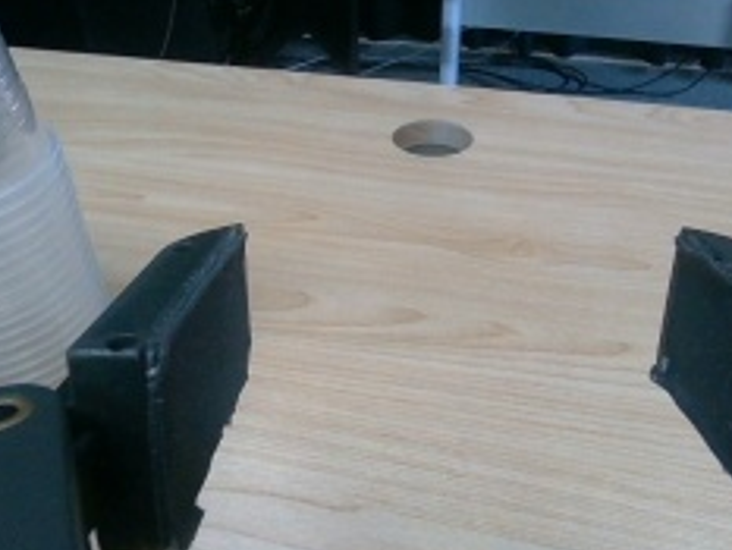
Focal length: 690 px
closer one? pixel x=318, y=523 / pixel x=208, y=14 Pixel x=318, y=523.
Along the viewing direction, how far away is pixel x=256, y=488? ~8.9 inches.
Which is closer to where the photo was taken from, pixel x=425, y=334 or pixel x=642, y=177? Pixel x=425, y=334.
